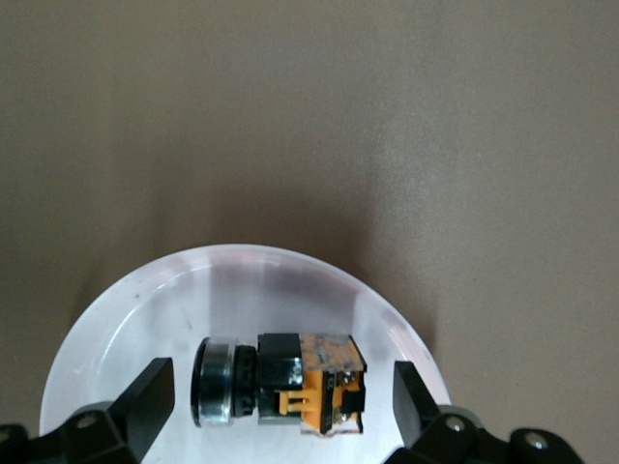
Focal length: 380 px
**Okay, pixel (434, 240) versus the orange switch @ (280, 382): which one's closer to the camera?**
That's the orange switch @ (280, 382).

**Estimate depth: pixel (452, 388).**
17.7 centimetres or so.

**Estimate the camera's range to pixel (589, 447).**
Looks like 17.6 centimetres.

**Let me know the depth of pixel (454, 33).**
It's roughly 16.1 centimetres from the lens.

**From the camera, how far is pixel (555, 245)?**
16.8 centimetres or so.

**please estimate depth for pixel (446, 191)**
The camera is 16.8 centimetres from pixel (446, 191).

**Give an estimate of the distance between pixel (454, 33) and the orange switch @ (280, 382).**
About 16.3 centimetres apart.

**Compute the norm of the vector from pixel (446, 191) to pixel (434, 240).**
The distance is about 2.2 centimetres.

